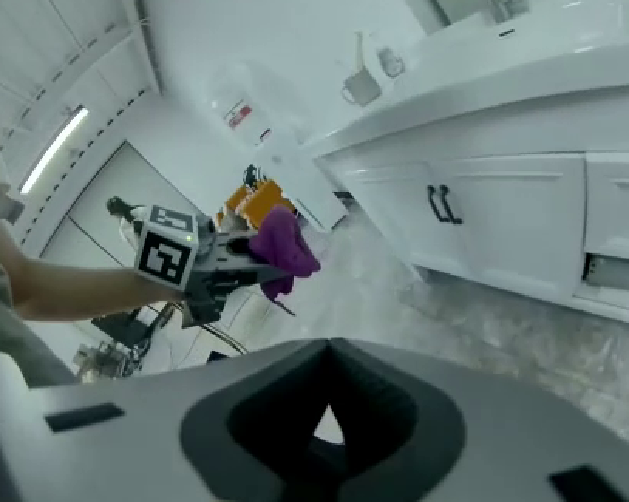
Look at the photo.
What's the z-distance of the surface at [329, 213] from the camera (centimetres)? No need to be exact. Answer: 184 cm.
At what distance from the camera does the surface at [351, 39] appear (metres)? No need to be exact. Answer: 0.71 m or so.
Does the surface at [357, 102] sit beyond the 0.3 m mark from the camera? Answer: yes
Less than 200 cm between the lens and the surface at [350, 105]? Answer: yes
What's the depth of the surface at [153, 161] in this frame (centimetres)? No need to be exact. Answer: 339 cm.
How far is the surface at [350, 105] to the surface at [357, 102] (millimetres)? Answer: That's roughly 72 mm.
